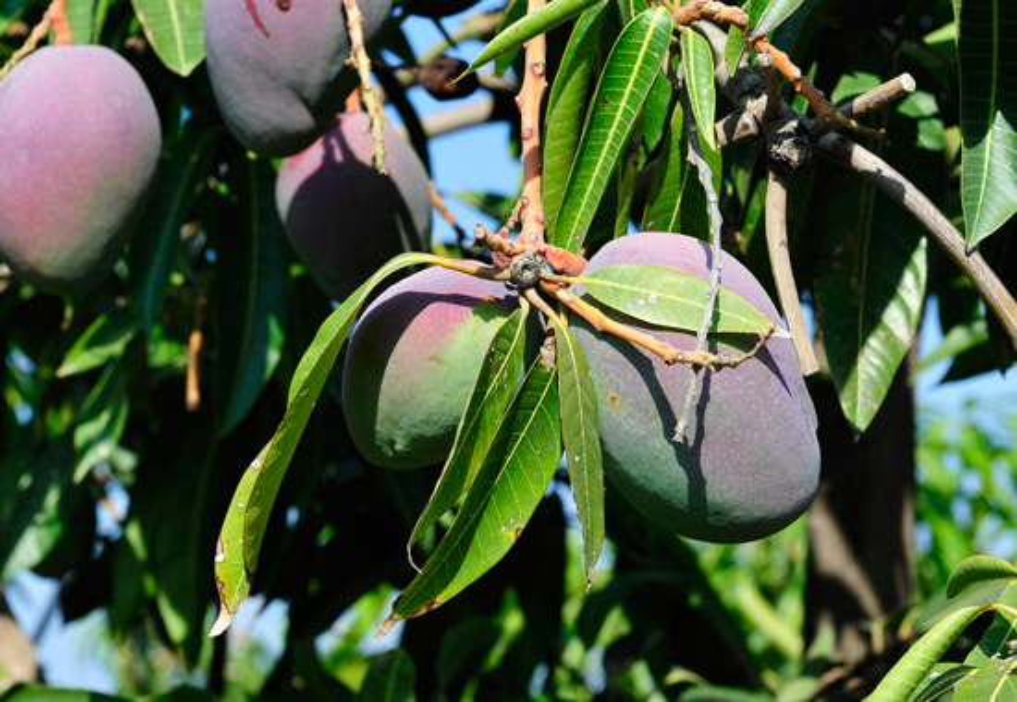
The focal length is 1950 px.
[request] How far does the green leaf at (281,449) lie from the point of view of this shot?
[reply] 75 centimetres
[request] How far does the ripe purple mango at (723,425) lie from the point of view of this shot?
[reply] 73 centimetres
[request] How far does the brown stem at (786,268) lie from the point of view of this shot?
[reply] 76 centimetres
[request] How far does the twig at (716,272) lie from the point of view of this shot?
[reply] 71 centimetres
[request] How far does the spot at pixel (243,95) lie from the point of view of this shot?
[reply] 94 centimetres
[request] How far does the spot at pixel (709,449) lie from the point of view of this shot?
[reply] 73 centimetres
